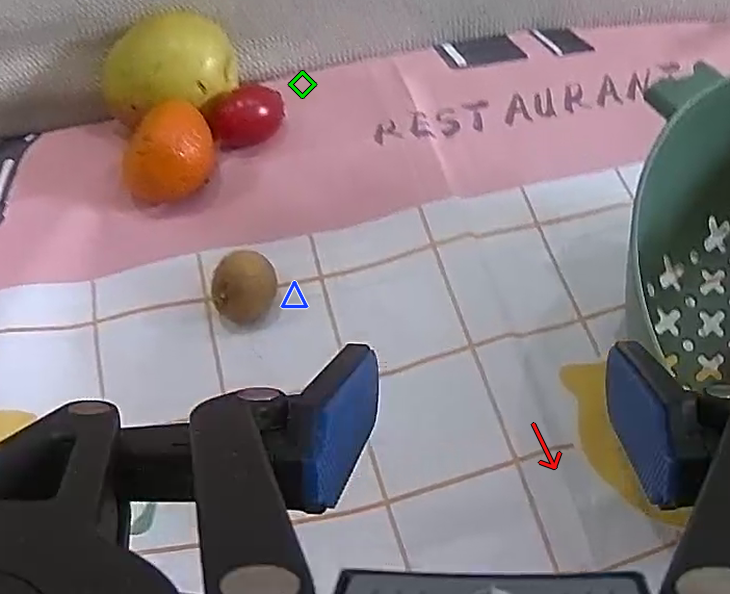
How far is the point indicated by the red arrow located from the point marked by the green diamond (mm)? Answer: Approx. 234 millimetres
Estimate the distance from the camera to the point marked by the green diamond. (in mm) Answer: Approx. 396 millimetres
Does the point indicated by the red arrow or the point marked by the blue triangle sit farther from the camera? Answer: The point marked by the blue triangle
